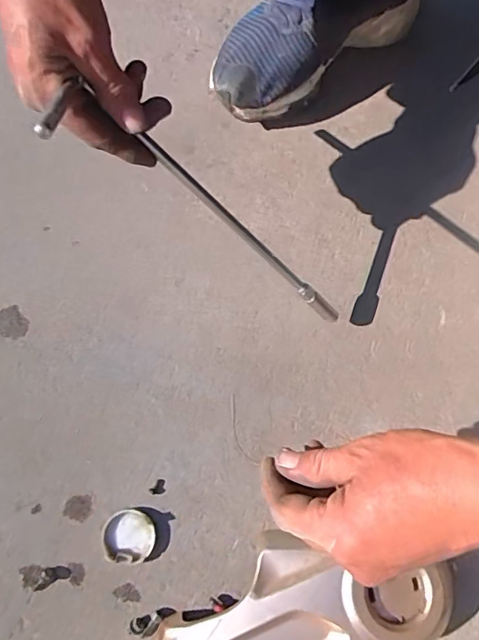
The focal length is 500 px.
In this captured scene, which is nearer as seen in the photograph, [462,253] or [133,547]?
[133,547]

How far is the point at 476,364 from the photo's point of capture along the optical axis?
1.631 ft

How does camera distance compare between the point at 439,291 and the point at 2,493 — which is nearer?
the point at 2,493

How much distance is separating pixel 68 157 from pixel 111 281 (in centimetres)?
14.8

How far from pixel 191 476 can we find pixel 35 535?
5.81 inches

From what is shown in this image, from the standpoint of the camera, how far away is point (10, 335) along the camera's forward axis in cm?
48.6

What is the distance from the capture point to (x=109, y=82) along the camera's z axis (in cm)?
31.7

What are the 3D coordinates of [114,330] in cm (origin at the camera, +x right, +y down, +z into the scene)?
(-12.4, 1.0, 49.6)

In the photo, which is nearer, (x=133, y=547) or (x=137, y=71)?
(x=137, y=71)

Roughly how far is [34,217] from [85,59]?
0.251 meters

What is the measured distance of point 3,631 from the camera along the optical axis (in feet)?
1.418

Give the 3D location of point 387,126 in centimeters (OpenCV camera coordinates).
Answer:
(16.4, -21.4, 55.7)

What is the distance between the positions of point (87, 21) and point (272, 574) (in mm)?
424

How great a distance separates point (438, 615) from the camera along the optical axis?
0.416 m

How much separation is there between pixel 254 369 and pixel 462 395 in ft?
0.668

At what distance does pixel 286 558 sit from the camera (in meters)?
0.426

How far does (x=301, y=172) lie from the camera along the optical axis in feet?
1.769

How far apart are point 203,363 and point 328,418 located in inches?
5.20

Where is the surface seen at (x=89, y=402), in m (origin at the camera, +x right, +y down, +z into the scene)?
(-0.143, 0.079, 0.481)

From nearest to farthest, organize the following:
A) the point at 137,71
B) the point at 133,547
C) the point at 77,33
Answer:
the point at 77,33 → the point at 137,71 → the point at 133,547

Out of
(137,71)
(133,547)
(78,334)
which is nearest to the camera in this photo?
(137,71)

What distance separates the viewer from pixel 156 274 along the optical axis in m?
0.512

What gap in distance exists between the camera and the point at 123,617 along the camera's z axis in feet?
1.450
